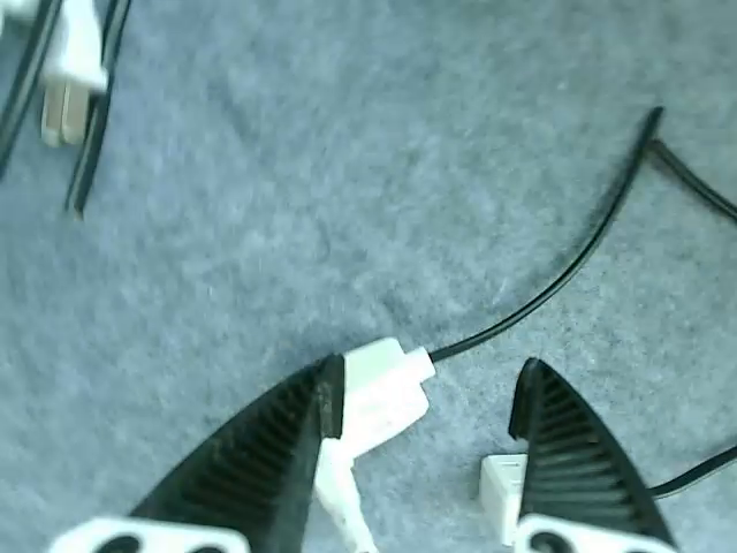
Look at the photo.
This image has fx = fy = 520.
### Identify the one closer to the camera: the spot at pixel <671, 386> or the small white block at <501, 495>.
the small white block at <501, 495>

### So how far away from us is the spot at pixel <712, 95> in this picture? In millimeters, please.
195 mm

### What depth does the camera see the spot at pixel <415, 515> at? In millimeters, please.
206 mm

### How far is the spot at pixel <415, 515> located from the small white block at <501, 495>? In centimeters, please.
4.3 cm

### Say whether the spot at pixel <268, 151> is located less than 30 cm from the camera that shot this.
yes

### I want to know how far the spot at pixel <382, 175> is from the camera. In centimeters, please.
18.4 cm

